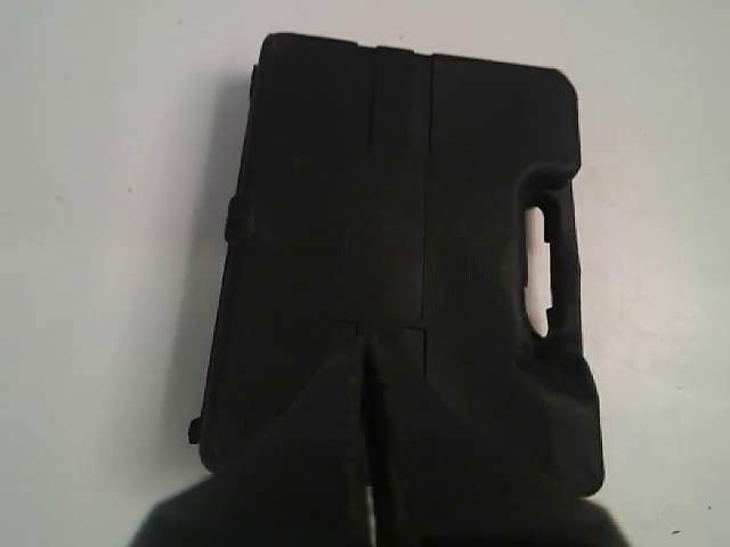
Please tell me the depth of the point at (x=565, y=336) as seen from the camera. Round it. Roughly 34 cm.
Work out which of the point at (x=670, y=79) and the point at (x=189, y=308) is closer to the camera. The point at (x=189, y=308).
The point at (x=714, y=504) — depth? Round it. Roughly 37 cm.
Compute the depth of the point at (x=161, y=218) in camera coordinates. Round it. Roughly 37 cm.
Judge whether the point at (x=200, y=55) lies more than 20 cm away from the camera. Yes.
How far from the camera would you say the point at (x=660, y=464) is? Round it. Roughly 37 cm.
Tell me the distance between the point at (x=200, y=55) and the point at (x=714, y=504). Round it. Roughly 47 cm.
